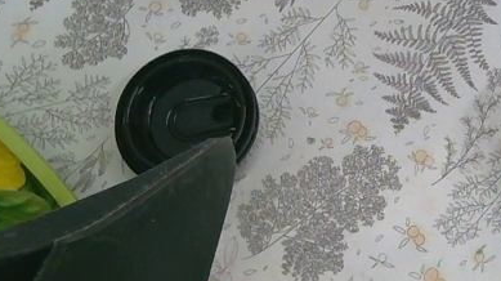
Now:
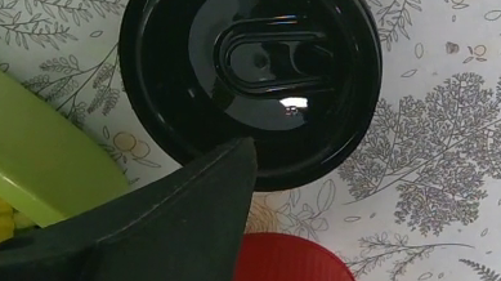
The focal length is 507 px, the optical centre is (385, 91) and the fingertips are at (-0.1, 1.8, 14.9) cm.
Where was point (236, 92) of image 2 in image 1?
[179, 141]
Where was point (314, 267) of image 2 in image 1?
out of view
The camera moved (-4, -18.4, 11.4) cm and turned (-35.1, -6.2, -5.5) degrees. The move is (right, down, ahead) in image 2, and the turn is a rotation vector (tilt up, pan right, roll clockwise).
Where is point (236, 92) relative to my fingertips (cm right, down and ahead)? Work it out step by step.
Match in image 1: (179, 141)
Lens distortion: small
Without the rotation = (179, 141) rotated by (35.1, 6.2, 5.5) degrees = (228, -212)
Shift in y = -212 - 92 = -304 px
Pixels from centre = -212 - 91 = -303 px
Depth = (focal length * move down - pixels from centre * move ahead) / shift = (507 * (-18.4) - (-303) * 11.4) / (-304) = (-9328.8 - (-3454.2)) / (-304) = -5874.6 / (-304) = 19.3 cm
Right of the camera = (x - centre x) * depth / focal length = (236 - 385) * 19.3 / 507 = -5.7 cm
Down from the camera = (y - centre y) * depth / focal length = (92 - 91) * 19.3 / 507 = 0.0 cm
Offset = (right, down, depth) - fingertips = (-5.7, 0.0, 19.3) - (-0.1, 1.8, 14.9) = (-5.6, -1.8, 4.4) cm
Between the fingers? no
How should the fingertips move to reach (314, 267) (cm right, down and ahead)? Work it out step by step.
Match in image 1: out of view, so can't triangulate
Estimated depth ~ 26.3 cm
Right of the camera = (x - centre x) * depth / focal length = (314 - 385) * 26.3 / 507 = -3.7 cm
Down from the camera = (y - centre y) * depth / focal length = (267 - 91) * 26.3 / 507 = 9.1 cm
Offset = (right, down, depth) - fingertips = (-3.7, 9.1, 26.3) - (-0.1, 1.8, 14.9) = (-3.6, 7.3, 11.4) cm
Between the fingers? no
